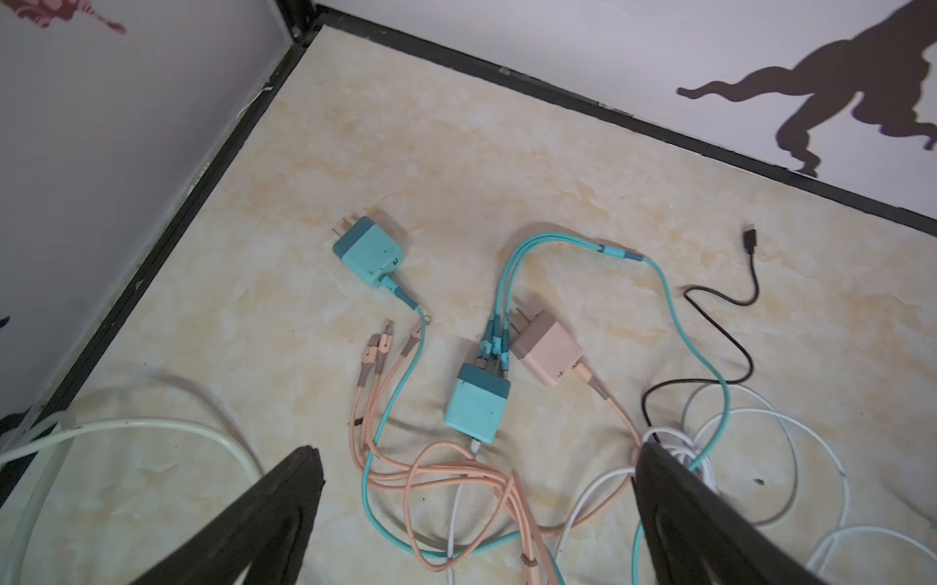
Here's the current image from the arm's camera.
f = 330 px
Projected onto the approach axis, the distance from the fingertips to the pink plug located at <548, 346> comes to 0.151 m.
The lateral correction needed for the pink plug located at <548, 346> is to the right.
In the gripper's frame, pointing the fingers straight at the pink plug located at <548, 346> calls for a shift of 0.063 m to the right and 0.076 m down.
